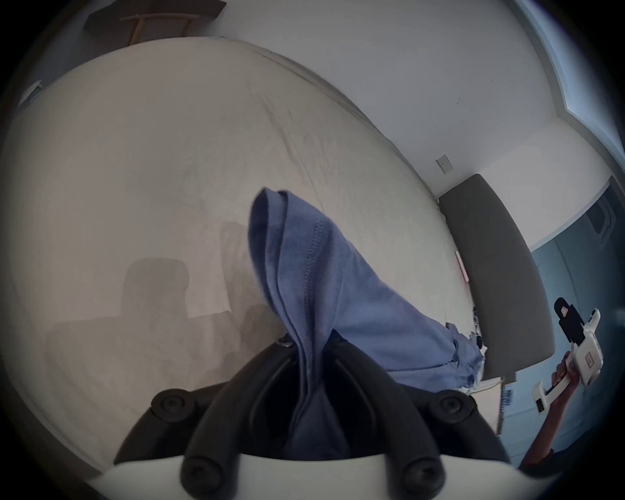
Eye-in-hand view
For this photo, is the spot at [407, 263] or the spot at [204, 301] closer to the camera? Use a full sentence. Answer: In the comparison between the spot at [407, 263] and the spot at [204, 301], the closer to the camera is the spot at [204, 301].
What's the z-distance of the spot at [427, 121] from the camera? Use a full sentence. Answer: The spot at [427, 121] sits 36.7 inches from the camera.
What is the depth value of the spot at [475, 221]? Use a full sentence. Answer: The z-distance from the camera to the spot at [475, 221] is 39.9 inches.
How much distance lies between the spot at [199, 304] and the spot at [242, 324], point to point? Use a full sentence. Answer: The straight-line distance between the spot at [199, 304] and the spot at [242, 324] is 1.4 inches.
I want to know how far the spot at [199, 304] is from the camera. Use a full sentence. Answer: The estimated depth of the spot at [199, 304] from the camera is 4.4 inches.
